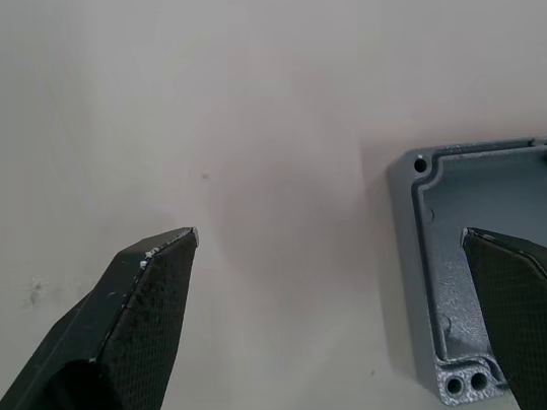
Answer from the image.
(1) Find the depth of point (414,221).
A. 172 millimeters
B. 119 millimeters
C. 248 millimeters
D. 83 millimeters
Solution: B
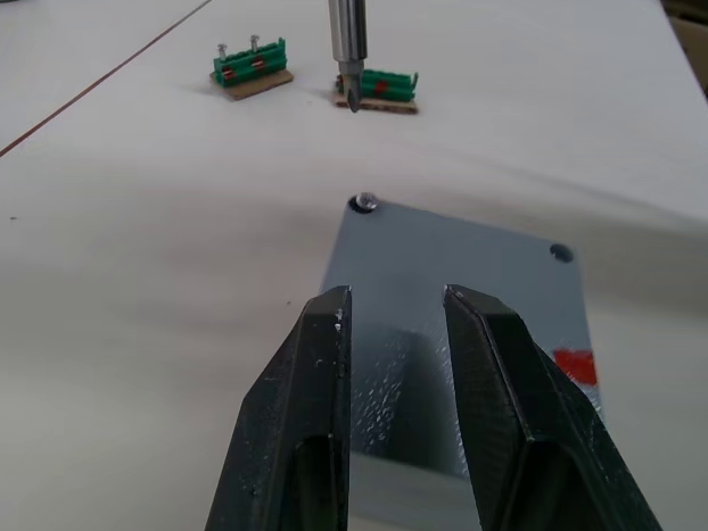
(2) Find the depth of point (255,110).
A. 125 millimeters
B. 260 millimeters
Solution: B
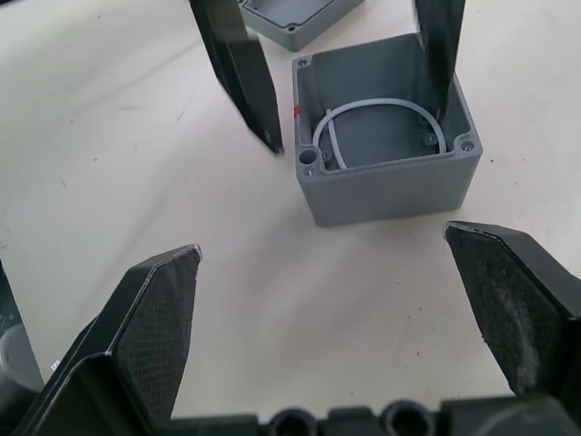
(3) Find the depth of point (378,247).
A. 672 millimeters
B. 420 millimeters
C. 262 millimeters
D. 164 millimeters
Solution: D
